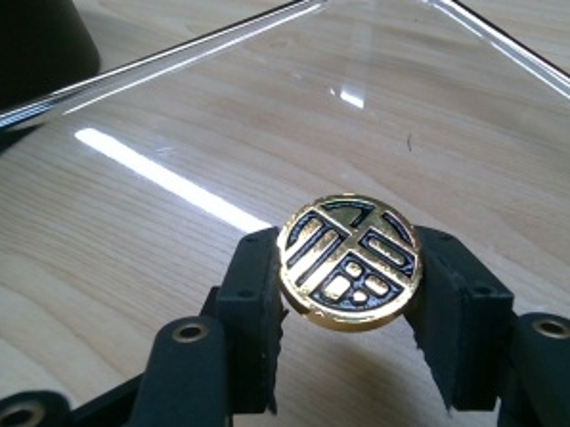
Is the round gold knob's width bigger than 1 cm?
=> yes
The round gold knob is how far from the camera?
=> 8.7 cm
